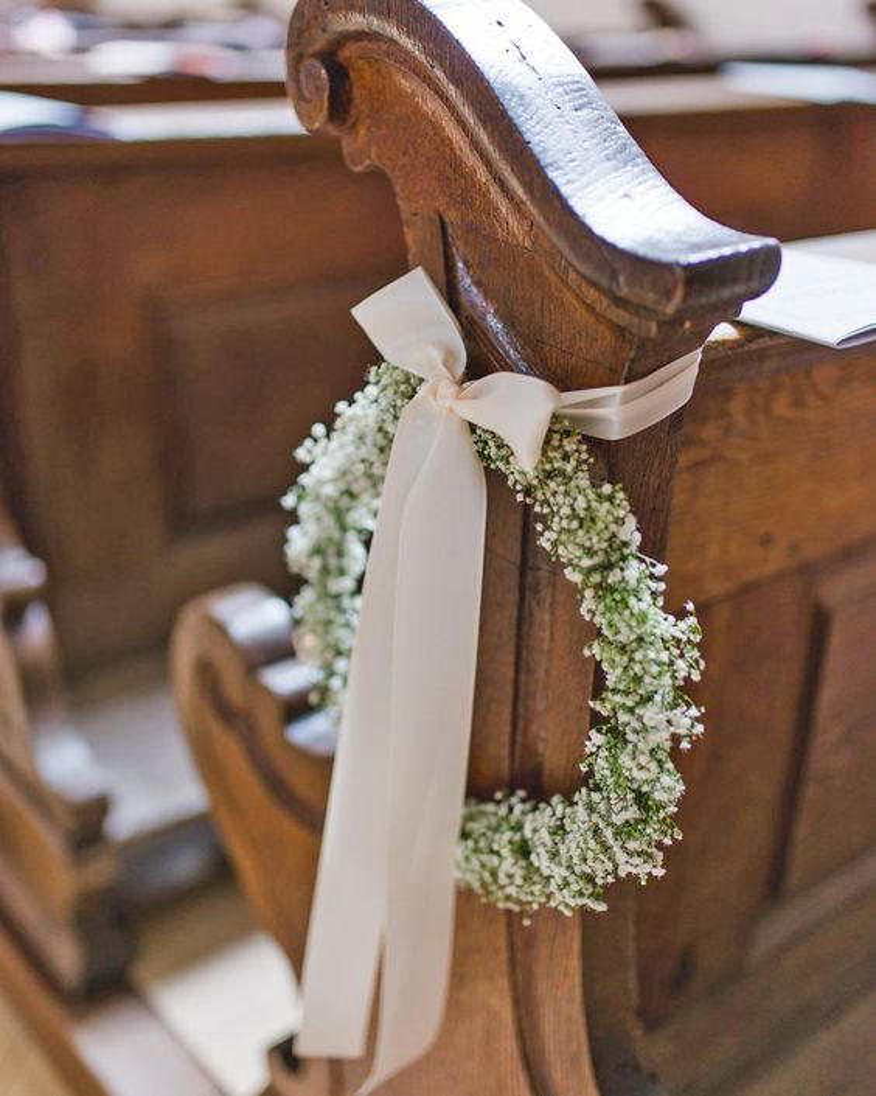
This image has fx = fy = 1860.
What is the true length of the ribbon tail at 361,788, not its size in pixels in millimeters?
380 mm
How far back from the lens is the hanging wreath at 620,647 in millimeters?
909 mm
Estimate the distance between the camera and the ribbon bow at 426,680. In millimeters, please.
987 mm
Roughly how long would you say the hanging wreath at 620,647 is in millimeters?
285 mm
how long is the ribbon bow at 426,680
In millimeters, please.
438 mm
